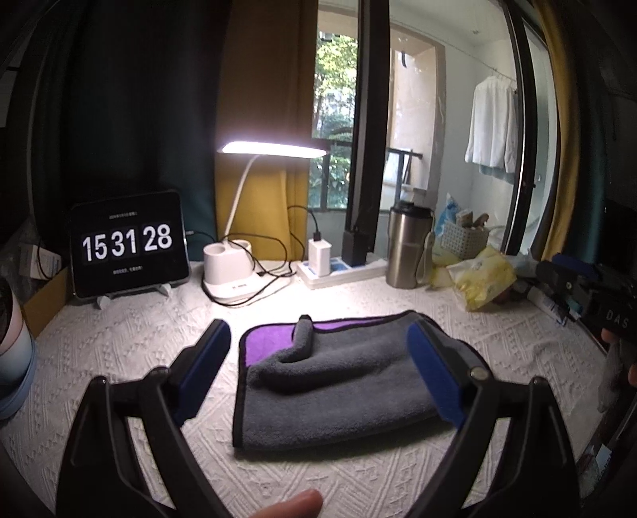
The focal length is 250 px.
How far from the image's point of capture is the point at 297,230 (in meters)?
0.488

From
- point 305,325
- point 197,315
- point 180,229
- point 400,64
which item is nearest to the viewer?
point 305,325

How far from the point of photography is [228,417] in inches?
7.65

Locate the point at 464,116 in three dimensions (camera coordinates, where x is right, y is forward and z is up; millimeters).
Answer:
(1463, 1793, 1410)

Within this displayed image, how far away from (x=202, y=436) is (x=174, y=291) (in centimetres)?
29.1

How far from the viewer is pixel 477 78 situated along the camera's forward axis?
157.1cm

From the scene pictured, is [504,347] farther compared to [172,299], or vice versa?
[172,299]

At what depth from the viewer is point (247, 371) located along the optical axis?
9.85 inches

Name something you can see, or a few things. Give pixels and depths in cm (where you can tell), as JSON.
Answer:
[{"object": "steel tumbler", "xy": [408, 249], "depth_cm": 42.9}, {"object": "pale round container", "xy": [12, 351]}, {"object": "tablet clock", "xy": [128, 243], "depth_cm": 34.8}, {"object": "lit desk lamp", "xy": [235, 275], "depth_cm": 42.3}]

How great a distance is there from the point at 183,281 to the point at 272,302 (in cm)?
17.6

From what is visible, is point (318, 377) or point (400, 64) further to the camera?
point (400, 64)

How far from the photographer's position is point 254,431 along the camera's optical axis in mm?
170

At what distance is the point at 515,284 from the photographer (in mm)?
416

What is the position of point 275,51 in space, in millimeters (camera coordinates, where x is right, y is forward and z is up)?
(-72, 304, 356)

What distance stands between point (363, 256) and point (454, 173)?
2.207m

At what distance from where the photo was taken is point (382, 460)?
0.522 feet

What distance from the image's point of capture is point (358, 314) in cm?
38.4

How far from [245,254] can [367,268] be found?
24.2cm
